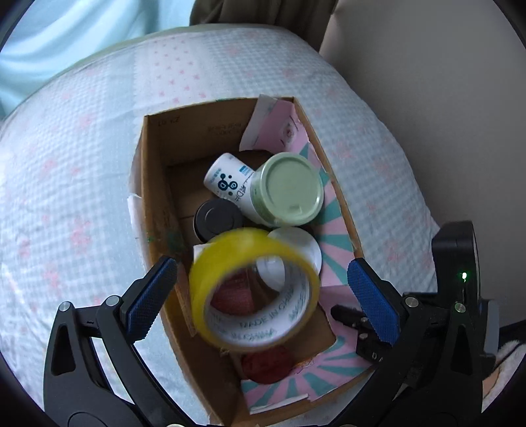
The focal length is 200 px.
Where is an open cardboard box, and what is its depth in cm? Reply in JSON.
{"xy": [155, 184], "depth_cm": 17.3}
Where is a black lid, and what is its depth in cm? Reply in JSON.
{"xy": [219, 218], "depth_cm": 20.8}
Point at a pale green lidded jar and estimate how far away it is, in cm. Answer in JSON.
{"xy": [289, 190], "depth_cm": 18.6}
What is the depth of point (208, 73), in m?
0.346
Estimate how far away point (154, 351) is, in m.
0.177
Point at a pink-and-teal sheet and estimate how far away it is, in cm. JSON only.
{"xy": [335, 213], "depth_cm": 18.8}
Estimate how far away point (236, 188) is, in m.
0.220
